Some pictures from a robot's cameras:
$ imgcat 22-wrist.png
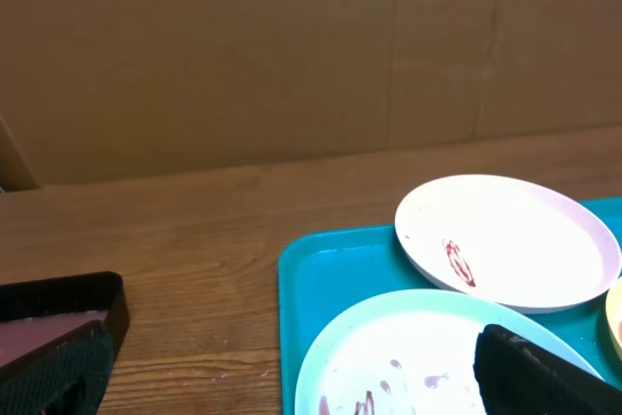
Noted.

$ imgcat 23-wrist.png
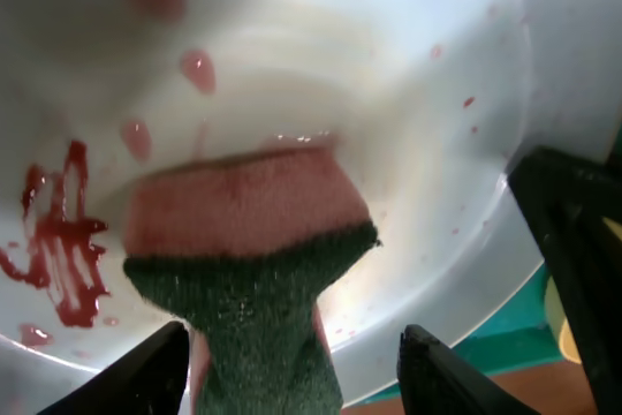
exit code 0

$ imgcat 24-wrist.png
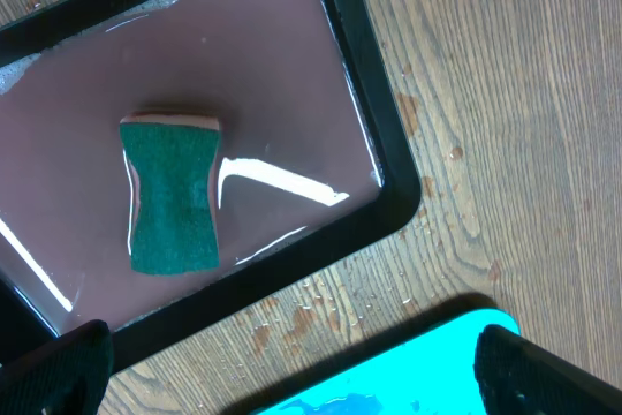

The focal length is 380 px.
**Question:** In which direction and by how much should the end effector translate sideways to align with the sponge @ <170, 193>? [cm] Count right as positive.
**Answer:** -6.9

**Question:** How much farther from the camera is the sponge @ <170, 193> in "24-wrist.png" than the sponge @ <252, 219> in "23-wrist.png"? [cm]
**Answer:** 12.7

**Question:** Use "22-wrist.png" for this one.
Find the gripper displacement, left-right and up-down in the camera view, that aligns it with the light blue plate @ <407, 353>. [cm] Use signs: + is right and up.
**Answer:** [8.4, -14.3]

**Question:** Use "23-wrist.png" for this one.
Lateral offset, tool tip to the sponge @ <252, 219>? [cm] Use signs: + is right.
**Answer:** -0.8

